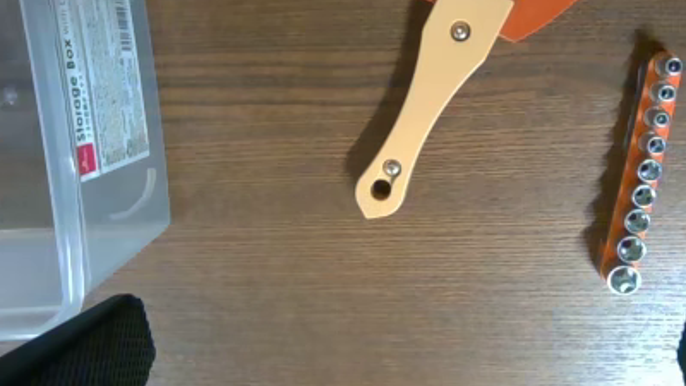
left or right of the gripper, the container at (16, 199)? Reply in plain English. To center on the container at (16, 199), the arm must translate left.
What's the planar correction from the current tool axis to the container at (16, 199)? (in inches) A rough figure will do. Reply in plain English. Aligning the claw with the container at (16, 199) in the gripper's own frame takes 9 inches to the left and 4 inches down.
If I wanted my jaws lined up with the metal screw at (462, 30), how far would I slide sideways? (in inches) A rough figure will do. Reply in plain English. Seen from the wrist camera, the metal screw at (462, 30) is offset from the fingertips by 1 inch to the right.
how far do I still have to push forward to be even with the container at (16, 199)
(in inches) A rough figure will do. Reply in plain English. Along where the gripper points, the separation between its tips and the container at (16, 199) is 8 inches.
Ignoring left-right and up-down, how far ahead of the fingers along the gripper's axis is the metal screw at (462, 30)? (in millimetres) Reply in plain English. Ignoring sideways offset, the metal screw at (462, 30) is ahead of the fingertips along the gripper's pointing direction by 196 millimetres.
